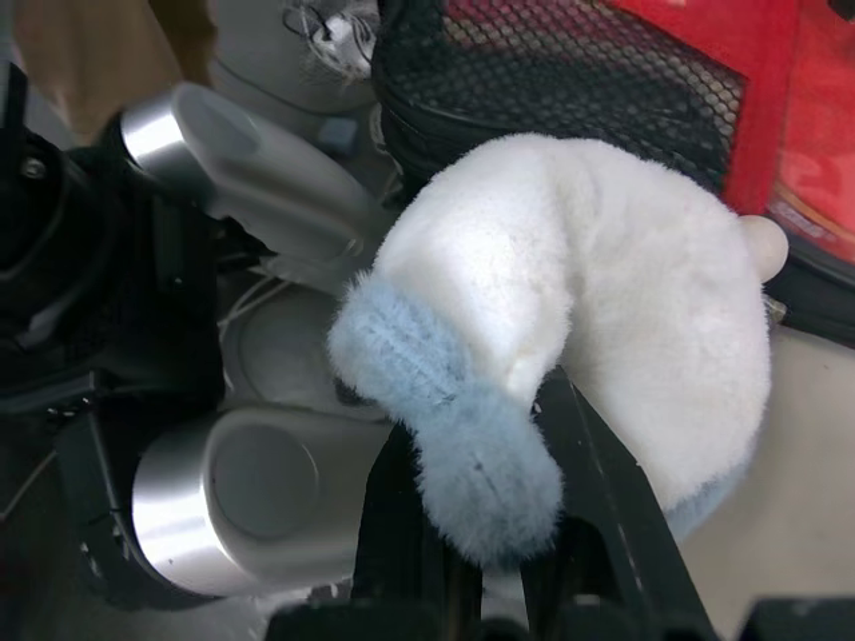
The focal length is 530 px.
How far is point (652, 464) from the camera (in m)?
0.090
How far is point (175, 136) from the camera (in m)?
0.313
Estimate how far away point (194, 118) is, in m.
0.325
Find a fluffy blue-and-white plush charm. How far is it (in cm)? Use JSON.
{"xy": [548, 253], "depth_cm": 8.7}
